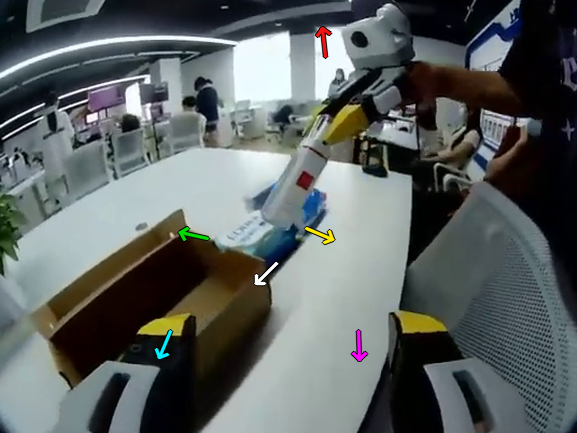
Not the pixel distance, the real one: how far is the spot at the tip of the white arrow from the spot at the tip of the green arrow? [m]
0.185 m
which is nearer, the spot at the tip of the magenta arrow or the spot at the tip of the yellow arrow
the spot at the tip of the magenta arrow
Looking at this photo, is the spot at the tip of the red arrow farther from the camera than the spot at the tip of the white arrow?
yes
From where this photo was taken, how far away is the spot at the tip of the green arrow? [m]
0.359 m
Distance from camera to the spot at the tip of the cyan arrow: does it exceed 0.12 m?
no
